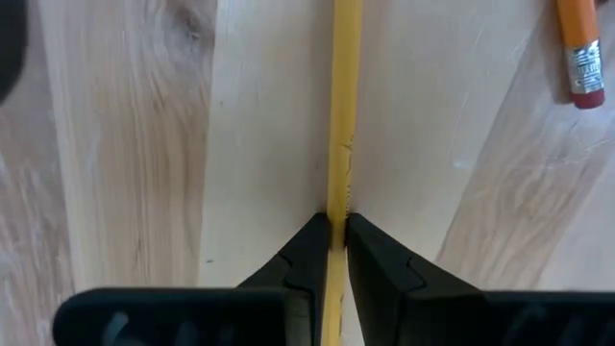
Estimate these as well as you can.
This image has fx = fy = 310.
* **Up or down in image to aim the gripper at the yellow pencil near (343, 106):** up
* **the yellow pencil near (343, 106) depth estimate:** 8 cm
